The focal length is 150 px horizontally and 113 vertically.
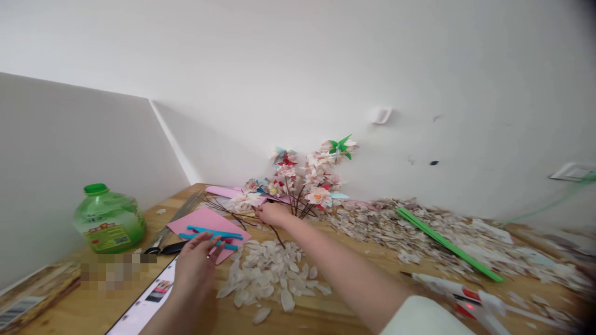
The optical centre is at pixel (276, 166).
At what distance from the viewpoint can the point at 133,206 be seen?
33.1cm

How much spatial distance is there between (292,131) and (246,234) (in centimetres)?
121.4

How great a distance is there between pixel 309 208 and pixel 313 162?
0.655 ft

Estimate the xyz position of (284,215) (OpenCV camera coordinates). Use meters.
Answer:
(0.017, 0.139, 0.318)

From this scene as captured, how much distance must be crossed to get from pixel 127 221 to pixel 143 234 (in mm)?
77

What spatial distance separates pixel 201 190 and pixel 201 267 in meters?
0.444

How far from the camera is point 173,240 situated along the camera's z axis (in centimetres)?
36.4

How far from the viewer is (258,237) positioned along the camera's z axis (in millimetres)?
395

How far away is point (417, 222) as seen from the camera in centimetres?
47.5

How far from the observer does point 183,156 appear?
0.622 m

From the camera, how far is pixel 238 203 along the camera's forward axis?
1.260 feet

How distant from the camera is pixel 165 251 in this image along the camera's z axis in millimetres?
331

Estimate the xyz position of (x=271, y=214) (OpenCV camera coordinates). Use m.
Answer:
(-0.012, 0.140, 0.331)

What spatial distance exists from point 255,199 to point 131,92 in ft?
2.774

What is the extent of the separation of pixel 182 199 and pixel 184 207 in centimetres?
6.5

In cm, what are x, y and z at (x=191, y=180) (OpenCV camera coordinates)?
(-37.6, 7.9, 65.5)

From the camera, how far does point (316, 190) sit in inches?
16.76

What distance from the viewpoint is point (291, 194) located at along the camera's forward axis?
51.4cm
